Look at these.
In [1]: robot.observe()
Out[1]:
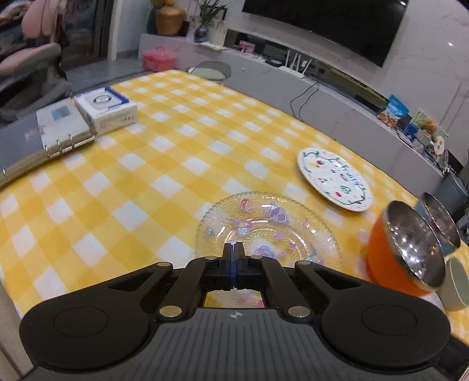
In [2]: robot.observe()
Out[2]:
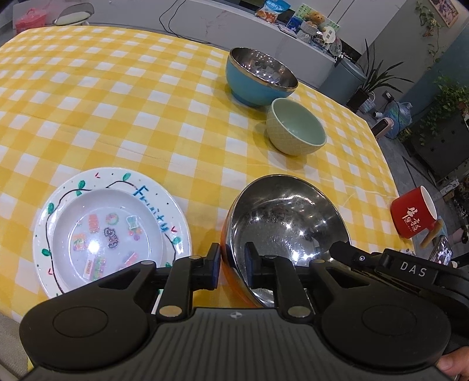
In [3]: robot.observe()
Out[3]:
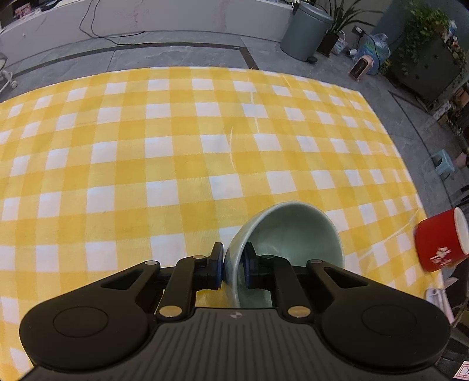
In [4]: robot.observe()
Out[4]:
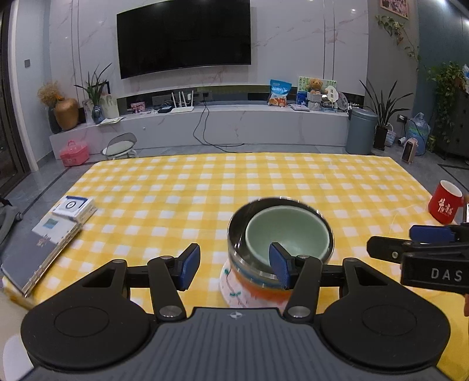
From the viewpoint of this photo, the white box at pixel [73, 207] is 0.42 m away.
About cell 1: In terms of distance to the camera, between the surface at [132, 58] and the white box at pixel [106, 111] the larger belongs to the surface at [132, 58].
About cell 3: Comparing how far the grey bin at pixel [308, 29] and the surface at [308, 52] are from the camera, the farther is the surface at [308, 52].
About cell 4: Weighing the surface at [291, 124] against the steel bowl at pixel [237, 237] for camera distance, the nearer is the steel bowl at pixel [237, 237].
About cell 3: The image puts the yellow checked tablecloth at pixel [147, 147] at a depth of 0.22 m.
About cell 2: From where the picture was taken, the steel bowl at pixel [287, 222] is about 0.20 m away.
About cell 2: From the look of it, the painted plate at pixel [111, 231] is 0.16 m from the camera.
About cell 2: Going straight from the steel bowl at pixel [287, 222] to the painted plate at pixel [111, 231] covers 0.16 m.
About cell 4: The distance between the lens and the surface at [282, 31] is 1.46 m.
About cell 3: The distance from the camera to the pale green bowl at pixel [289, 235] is 0.17 m.
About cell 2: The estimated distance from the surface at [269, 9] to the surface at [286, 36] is 0.28 m.
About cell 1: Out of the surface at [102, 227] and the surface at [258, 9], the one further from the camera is the surface at [258, 9].
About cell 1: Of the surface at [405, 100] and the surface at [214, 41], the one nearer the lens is the surface at [405, 100].
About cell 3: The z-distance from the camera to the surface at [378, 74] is 1.73 m.
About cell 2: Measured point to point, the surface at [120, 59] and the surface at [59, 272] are 0.36 m apart.
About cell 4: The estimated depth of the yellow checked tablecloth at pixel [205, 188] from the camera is 0.53 m.
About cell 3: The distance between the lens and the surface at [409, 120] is 1.47 m.
